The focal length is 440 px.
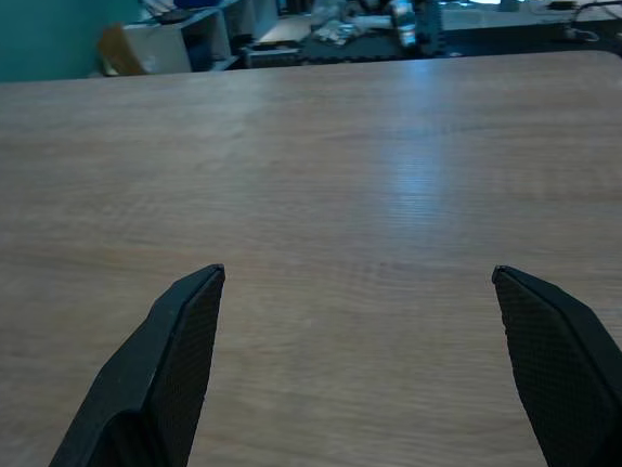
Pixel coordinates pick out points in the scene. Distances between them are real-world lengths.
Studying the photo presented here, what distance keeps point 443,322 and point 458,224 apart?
8.8 cm

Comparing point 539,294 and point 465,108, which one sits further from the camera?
point 465,108

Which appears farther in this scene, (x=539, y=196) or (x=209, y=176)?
(x=209, y=176)

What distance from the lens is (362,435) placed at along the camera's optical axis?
0.634 feet

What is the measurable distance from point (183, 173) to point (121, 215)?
71 mm

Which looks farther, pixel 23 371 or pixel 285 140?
pixel 285 140

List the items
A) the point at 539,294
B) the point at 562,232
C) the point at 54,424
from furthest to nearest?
the point at 562,232 > the point at 54,424 > the point at 539,294

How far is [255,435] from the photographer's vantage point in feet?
0.651

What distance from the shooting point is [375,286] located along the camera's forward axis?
0.261 metres

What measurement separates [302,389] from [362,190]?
177 mm

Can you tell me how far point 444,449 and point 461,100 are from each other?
0.375m

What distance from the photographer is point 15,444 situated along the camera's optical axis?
21.0 cm

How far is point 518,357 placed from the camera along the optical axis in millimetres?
97

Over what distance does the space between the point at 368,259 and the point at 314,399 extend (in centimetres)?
10.0

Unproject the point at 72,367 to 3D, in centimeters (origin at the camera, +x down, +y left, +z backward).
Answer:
(7.1, 12.6, -24.0)

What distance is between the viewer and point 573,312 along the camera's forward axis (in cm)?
8.2

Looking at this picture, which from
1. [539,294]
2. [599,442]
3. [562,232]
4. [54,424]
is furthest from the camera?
[562,232]

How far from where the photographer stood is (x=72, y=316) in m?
0.271

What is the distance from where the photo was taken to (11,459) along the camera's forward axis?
0.204 meters

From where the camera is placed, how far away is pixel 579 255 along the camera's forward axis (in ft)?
0.866

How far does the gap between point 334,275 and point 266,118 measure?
271 millimetres

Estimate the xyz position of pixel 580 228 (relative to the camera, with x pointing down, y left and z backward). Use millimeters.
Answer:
(-4, -169, -284)

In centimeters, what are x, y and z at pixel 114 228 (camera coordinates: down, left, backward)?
(-0.5, 15.0, -34.4)
